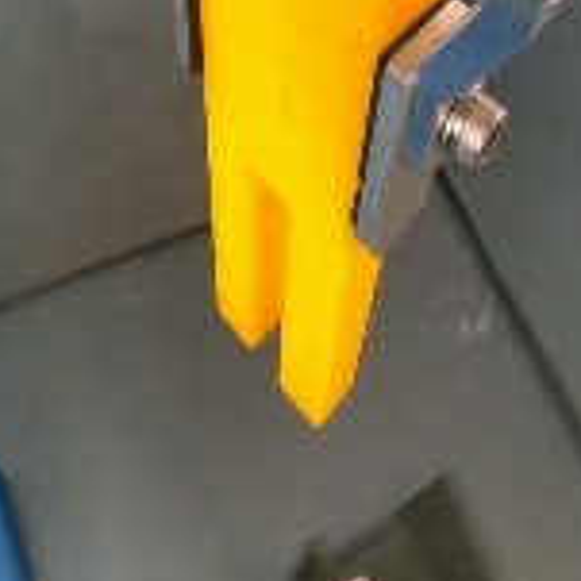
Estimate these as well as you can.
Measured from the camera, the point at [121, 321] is forty-four centimetres away.
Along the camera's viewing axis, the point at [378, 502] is forty-two centimetres out.
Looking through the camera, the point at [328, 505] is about forty-one centimetres away.
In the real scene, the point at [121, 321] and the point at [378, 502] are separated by twenty-one centimetres, point to point.
